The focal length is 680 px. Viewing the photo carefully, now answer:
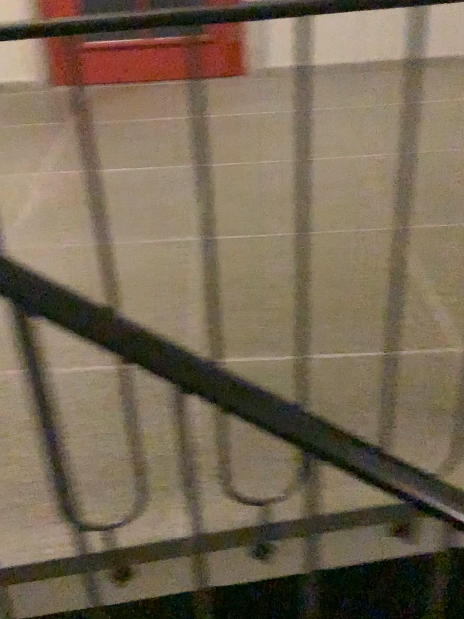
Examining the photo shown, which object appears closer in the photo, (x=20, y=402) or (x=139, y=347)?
(x=139, y=347)

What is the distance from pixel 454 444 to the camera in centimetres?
148

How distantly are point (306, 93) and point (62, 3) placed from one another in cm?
153

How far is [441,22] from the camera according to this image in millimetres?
4171

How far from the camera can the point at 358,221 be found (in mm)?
2388

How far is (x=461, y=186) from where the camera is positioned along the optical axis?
2.59 metres

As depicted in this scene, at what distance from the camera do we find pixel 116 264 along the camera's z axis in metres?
2.15

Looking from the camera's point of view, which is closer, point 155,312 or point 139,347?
point 139,347

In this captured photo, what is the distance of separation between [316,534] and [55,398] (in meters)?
0.69

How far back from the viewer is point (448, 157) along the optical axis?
9.32 ft

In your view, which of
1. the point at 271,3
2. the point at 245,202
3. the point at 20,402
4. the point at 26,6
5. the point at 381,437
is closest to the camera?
the point at 271,3

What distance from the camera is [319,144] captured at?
3.01 m

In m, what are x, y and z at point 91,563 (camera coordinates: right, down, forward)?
(-0.26, 0.47, 1.29)

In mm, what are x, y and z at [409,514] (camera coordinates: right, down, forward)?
(317, 366, 1242)

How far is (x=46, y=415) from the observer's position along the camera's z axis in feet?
5.21

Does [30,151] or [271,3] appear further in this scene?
[30,151]

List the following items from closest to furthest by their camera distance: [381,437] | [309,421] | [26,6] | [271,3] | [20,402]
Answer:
[309,421], [271,3], [381,437], [20,402], [26,6]

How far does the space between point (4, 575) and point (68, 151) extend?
93.2 inches

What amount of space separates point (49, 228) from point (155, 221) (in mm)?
376

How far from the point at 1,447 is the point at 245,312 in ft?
2.41

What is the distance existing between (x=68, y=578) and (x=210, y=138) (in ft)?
7.48

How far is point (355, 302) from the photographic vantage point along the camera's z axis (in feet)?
6.36

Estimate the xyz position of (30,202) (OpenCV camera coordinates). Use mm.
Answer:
(-779, -412, 2603)
